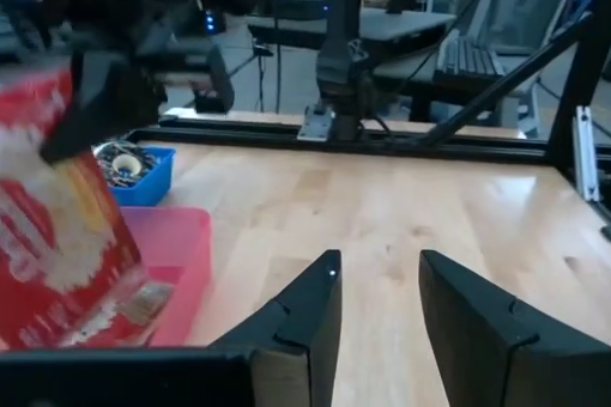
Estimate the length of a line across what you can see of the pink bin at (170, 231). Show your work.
Real span ≈ 11.7 cm
Opposite edges: (164, 208), (190, 331)
Apparent span = √((190 - 164)² + (331 - 208)²) = 126 px
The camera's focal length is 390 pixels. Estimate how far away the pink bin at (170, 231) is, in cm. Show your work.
Distance from the camera = focal length × real span / apparent span = 390 × 11.7 / 126 = 36.2 cm
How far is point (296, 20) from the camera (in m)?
1.043
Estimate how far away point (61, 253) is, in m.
0.259
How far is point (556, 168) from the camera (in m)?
0.648
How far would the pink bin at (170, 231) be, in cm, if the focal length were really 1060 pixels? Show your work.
Distance from the camera = focal length × real span / apparent span = 1060 × 11.7 / 126 = 98.4 cm
